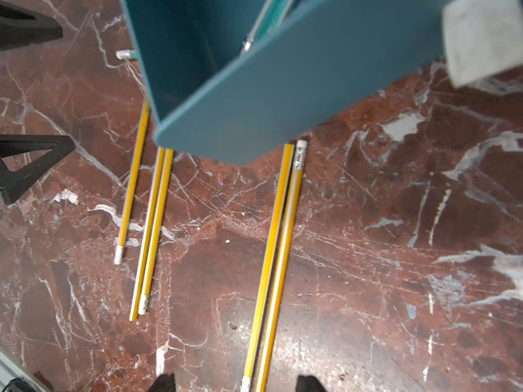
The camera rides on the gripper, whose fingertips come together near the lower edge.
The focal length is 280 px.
(1) gripper to the open drawer @ (275,87): go left or go right?
Solution: right
(2) Given the gripper's current pointing direction, how far ahead of the fingertips is the open drawer @ (275,87)? Report lengths in cm.
Solution: 3.0
